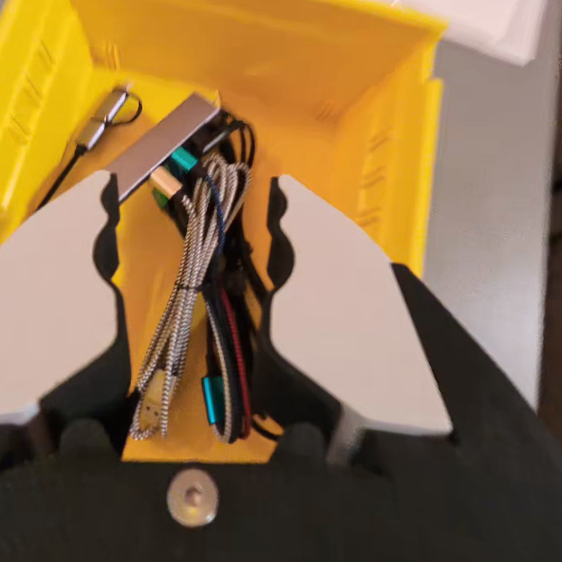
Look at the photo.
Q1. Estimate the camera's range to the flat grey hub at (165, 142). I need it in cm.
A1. 23.0cm

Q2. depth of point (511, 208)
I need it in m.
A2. 0.337m

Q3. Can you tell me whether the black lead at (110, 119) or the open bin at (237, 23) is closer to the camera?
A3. the open bin

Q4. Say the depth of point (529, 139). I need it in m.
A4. 0.345m

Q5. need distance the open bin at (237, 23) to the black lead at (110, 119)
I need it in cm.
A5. 10.4cm

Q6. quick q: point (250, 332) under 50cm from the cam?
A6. yep

